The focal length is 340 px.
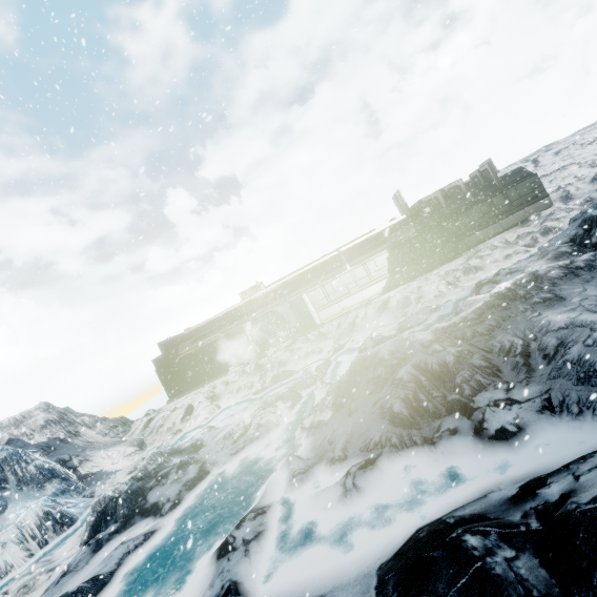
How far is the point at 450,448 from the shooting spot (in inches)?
287

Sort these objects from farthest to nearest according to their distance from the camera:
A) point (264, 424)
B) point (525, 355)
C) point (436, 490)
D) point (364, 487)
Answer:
point (264, 424), point (525, 355), point (364, 487), point (436, 490)

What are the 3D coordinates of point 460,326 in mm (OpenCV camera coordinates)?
(4768, 805, 10066)

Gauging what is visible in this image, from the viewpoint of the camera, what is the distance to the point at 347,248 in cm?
2810

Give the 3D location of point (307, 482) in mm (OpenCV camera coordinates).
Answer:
(213, 4660, 8749)

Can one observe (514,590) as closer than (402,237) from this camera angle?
Yes

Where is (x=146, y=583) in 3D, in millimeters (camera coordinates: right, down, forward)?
(-3774, 7051, 8568)

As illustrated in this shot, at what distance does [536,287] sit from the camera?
32.9ft

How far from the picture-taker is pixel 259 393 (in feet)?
64.6

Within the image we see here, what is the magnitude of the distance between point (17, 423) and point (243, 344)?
52.0 feet

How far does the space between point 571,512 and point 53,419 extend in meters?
28.2

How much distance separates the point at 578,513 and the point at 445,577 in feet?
5.59

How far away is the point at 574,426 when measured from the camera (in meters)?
6.30

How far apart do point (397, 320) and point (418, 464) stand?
41.7 feet

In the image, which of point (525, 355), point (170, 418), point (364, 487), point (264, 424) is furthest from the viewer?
point (170, 418)

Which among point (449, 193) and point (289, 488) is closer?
point (289, 488)

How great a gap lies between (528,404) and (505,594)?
13.8 feet

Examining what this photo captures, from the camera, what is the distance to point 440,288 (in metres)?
19.6

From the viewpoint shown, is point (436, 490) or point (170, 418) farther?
point (170, 418)

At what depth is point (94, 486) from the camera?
59.8 feet

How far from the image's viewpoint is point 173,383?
28.1 meters

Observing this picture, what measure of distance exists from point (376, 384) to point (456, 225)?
1839 centimetres

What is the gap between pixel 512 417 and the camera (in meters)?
6.95
